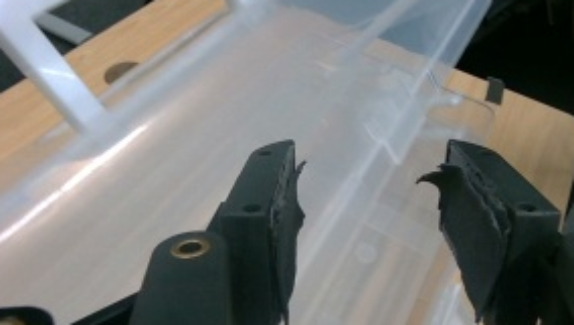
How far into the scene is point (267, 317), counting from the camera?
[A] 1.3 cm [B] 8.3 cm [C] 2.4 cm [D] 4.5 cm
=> [B]
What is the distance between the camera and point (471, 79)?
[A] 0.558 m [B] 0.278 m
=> [A]
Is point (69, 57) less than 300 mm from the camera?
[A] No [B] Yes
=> [A]
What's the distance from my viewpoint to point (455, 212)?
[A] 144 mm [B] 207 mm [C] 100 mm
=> [C]
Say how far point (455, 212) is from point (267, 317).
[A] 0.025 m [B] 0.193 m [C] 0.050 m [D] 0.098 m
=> [C]
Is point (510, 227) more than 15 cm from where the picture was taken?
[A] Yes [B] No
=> [B]
